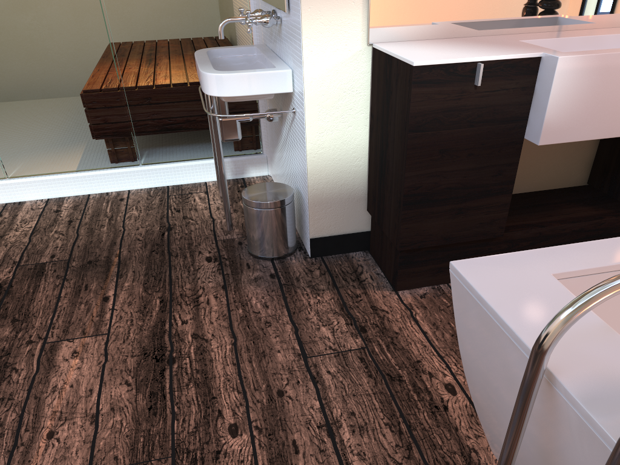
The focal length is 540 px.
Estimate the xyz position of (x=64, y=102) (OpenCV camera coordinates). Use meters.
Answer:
(-1.24, -0.77, 2.71)

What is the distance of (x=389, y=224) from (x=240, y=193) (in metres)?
1.18

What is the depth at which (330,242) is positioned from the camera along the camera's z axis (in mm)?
2275

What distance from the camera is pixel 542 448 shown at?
0.84 metres

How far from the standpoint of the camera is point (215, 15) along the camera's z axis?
8.75 ft

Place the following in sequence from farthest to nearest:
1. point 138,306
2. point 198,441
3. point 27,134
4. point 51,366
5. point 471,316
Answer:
point 27,134 > point 138,306 > point 51,366 > point 198,441 > point 471,316

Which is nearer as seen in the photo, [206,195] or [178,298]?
[178,298]

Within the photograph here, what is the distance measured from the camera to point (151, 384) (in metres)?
1.67

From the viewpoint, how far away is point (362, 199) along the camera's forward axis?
2.20m

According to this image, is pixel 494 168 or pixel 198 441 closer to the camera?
pixel 198 441

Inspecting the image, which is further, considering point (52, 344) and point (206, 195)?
point (206, 195)

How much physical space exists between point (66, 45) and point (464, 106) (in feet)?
6.45

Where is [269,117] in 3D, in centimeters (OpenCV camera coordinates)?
(-18, -61, 240)

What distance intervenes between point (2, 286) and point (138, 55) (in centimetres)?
129

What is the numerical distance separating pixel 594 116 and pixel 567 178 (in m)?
0.74

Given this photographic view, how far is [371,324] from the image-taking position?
74.5 inches

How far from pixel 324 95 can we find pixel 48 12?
1.50 m

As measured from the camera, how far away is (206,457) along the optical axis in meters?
1.44

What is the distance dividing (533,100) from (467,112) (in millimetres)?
221

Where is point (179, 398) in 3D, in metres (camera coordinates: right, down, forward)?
(-0.39, 0.43, 1.62)

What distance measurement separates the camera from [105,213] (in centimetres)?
275

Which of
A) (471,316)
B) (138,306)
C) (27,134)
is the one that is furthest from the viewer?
(27,134)

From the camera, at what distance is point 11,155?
9.15 ft
